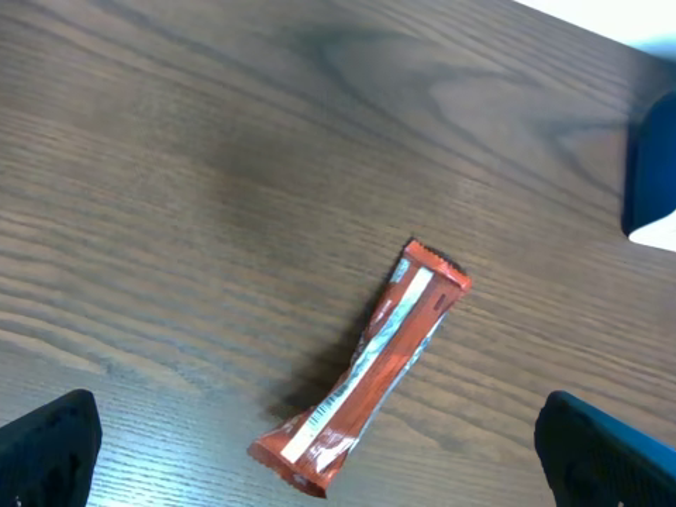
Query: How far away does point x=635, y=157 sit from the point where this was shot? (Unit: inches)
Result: About 15.1 inches
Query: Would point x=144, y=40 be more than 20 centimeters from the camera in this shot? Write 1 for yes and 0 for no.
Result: 1
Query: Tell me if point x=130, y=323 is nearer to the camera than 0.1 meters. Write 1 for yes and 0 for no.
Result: 0
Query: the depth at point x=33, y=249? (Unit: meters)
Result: About 0.268 meters
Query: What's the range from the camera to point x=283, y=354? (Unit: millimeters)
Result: About 294 millimeters
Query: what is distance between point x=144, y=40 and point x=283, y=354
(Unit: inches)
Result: About 9.1 inches
